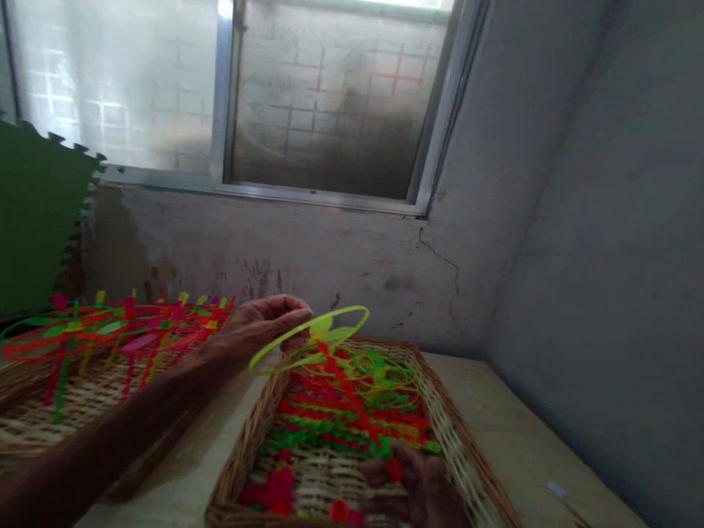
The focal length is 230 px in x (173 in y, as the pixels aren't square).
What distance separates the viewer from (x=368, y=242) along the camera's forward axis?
2.226 feet

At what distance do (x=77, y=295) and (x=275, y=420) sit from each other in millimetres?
904

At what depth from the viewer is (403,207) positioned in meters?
0.721

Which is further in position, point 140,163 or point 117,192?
point 140,163

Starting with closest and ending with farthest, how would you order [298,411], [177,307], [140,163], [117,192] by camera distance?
[298,411]
[177,307]
[117,192]
[140,163]

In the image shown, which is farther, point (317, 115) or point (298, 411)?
point (317, 115)

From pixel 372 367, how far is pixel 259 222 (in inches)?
22.83

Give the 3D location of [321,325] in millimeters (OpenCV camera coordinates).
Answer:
(-31, 82, 227)

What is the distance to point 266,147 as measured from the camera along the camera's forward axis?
73.1 cm

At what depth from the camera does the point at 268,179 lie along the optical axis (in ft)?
2.500

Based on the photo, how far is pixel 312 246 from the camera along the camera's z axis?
67.8 cm

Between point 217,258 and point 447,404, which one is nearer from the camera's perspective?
point 447,404

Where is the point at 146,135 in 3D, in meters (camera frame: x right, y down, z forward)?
(-0.624, -0.520, 0.663)

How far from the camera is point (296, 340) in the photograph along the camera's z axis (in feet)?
0.745

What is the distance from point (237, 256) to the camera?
682mm

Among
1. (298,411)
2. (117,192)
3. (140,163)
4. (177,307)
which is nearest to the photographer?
(298,411)

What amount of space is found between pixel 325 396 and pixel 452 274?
54.2 cm

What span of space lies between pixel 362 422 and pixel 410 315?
1.374ft

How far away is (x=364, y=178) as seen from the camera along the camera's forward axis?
30.16 inches

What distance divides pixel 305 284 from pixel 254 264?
0.178 metres

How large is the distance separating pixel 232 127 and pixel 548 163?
90.7 cm

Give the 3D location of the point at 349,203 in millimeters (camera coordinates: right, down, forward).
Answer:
(-10, -240, 682)

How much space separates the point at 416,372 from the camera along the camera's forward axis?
1.726ft
